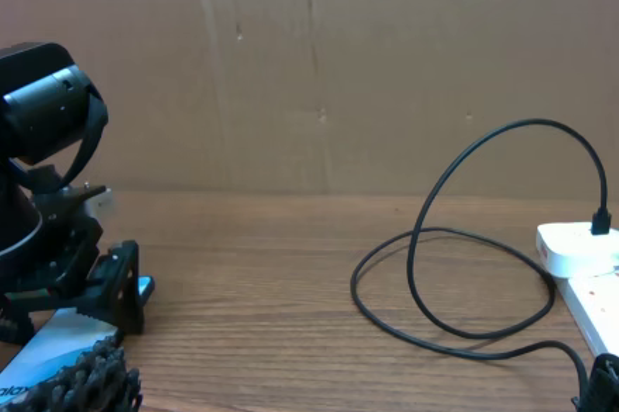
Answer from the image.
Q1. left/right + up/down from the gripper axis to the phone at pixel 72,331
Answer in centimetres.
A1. Shift 25 centimetres left and 18 centimetres down.

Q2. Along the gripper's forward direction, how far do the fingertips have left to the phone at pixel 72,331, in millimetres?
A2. That'd be 226 millimetres.

